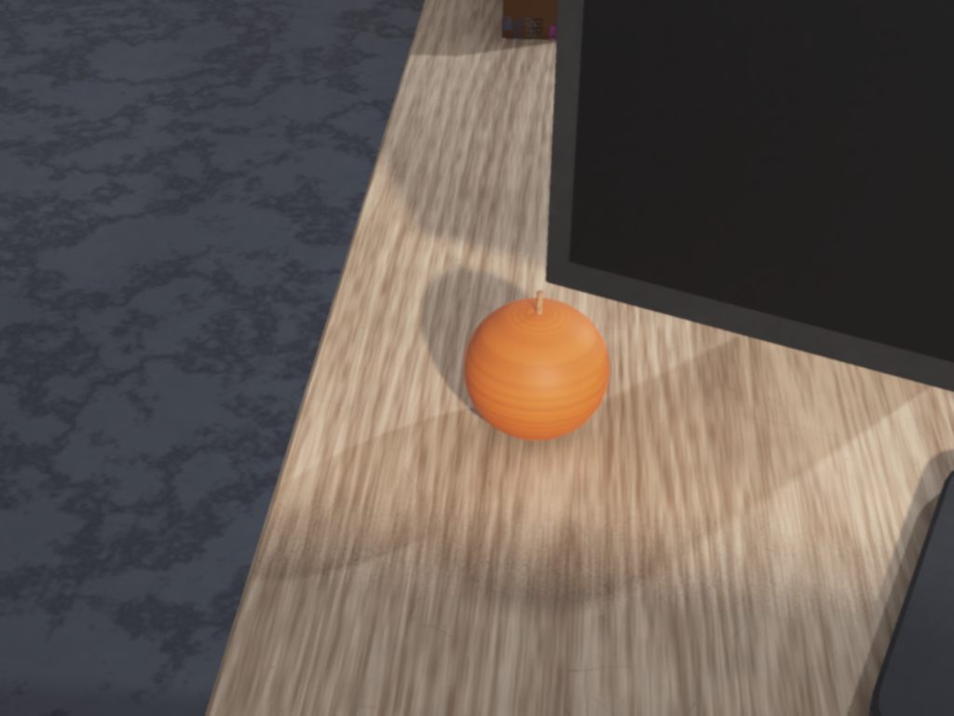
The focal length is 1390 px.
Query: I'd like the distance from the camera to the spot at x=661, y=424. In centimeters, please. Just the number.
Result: 58.7
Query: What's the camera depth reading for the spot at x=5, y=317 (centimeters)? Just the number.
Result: 200.9
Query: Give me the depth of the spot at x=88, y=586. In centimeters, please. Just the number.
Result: 157.0
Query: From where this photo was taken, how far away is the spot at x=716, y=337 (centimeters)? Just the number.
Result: 64.0
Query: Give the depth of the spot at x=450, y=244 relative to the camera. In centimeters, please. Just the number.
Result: 70.5
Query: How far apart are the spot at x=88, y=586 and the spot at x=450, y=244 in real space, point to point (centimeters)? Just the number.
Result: 101.4
